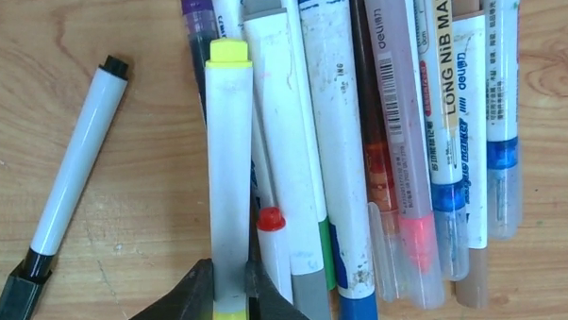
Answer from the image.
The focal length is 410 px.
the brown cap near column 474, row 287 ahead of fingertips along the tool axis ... 0.2 in
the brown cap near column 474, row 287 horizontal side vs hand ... right
